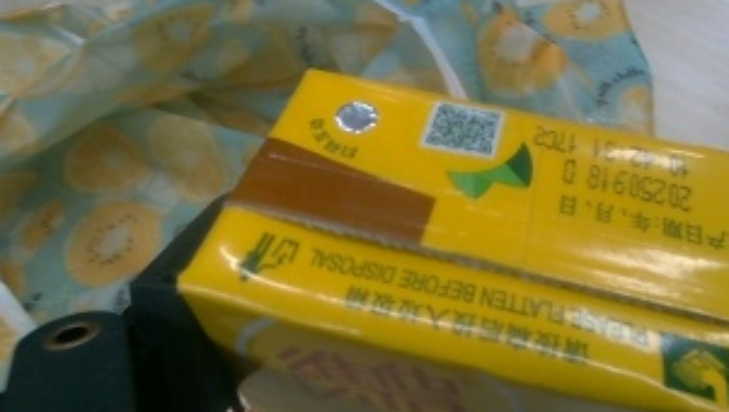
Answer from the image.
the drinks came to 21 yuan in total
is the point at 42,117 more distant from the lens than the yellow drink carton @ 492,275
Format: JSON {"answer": true}
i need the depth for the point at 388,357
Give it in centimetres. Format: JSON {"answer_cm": 6.6}
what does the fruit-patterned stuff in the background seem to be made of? thin plastic
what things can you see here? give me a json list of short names ["yellow carton", "fruit-patterned plastic bag", "dark green object with a metal-rimmed hole", "pale surface"]
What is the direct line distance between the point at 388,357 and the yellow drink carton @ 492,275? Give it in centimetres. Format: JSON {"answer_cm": 1.7}
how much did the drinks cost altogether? the drinks cost 21 yuan altogether.
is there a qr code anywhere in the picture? yes, there is
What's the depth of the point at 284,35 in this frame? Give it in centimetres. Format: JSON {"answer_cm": 25.9}
